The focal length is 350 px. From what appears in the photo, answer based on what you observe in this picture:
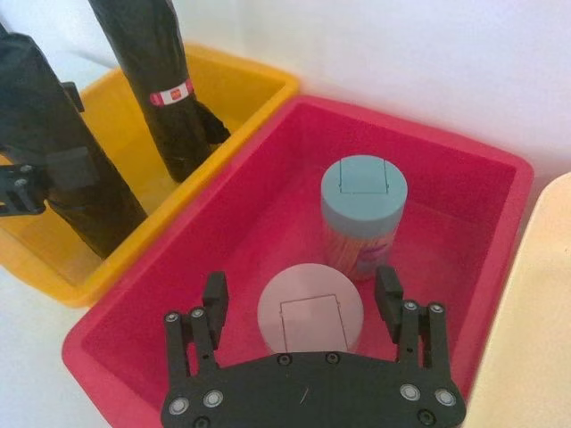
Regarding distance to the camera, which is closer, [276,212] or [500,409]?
[500,409]

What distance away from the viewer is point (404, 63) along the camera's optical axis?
9.61 inches

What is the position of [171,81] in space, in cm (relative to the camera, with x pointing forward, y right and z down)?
(25.1, -8.3, -9.5)

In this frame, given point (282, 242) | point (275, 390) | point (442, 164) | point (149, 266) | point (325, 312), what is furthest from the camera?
point (282, 242)

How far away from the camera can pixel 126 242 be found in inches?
8.23

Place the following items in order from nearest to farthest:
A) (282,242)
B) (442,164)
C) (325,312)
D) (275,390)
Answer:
(275,390)
(325,312)
(442,164)
(282,242)

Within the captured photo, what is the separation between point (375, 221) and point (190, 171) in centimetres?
18.6

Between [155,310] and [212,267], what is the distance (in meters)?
0.052

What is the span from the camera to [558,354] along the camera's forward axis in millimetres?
216

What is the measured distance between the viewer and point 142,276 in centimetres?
19.9

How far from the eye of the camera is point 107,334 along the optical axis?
188 mm

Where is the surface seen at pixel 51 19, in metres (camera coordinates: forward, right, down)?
(0.480, -0.326, -0.270)

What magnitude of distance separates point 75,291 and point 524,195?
0.262 meters

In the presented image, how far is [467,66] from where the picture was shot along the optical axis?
22.1 cm

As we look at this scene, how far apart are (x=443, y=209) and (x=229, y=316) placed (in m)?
0.181

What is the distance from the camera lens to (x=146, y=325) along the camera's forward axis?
0.707 feet

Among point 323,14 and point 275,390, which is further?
point 323,14

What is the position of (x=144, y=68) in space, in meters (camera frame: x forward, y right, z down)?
(0.236, -0.097, -0.099)

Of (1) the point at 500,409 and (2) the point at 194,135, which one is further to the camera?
(2) the point at 194,135

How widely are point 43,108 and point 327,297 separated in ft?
0.576

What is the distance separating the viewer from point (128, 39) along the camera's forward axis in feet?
0.717

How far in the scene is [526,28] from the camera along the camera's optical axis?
0.190m

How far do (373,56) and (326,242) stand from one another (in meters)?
0.140
